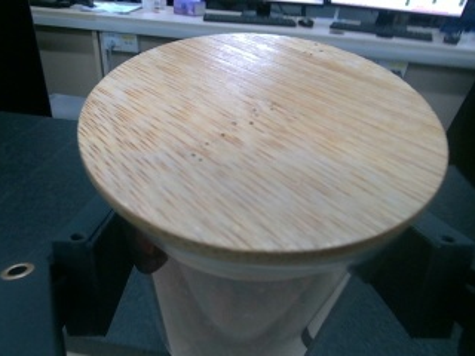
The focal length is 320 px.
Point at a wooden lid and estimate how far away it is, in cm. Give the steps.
Location: (264, 144)
Edge pixels: (78, 140), (446, 158)
Size in the image = sqrt((446 - 78)^2 + (158 - 140)^2) = 368 px
Real size ≈ 7.4 cm
Distance = focal length * real size / size in the image = 320 * 7.4 / 368 = 6.4 cm
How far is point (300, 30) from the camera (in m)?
1.517
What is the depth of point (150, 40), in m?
1.580
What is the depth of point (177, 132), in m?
0.068
